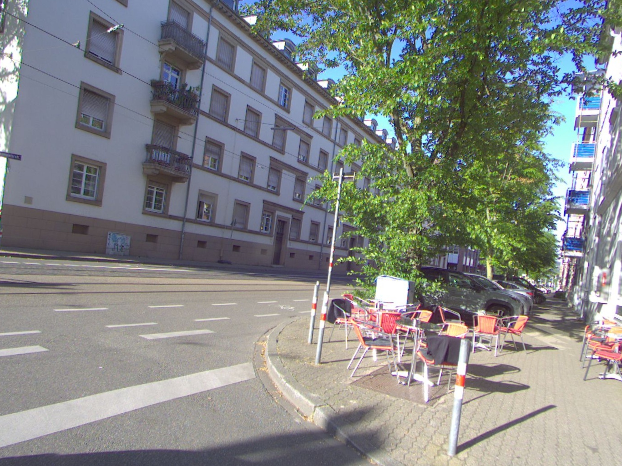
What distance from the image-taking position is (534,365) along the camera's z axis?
769 cm

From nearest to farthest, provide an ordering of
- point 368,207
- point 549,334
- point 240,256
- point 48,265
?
point 368,207 < point 549,334 < point 48,265 < point 240,256

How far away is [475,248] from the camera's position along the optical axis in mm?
9961

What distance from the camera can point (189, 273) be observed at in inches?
770

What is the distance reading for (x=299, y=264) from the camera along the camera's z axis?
128 ft

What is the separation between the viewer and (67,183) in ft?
67.2

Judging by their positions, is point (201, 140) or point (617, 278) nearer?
point (617, 278)

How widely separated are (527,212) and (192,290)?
33097mm

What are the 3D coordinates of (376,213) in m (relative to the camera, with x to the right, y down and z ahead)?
(1.62, -0.44, 11.06)

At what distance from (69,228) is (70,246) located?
2.64ft

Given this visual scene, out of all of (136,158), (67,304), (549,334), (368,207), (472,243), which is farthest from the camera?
(136,158)

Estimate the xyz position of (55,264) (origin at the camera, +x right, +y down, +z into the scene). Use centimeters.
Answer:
(-909, 109, 1607)

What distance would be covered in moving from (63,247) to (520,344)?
19.2 meters

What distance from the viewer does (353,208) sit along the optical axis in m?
10.4

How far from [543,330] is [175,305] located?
442 inches

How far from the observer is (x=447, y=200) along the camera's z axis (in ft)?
34.3

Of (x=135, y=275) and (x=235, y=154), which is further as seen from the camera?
(x=235, y=154)

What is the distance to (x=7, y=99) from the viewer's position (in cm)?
1874

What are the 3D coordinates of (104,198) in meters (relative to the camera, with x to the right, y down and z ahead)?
(-10.09, -1.62, 22.21)

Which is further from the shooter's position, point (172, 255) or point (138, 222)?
point (172, 255)

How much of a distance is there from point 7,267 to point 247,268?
1742 cm

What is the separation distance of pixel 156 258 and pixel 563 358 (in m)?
21.5

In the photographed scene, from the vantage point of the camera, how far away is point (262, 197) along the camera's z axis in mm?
33541
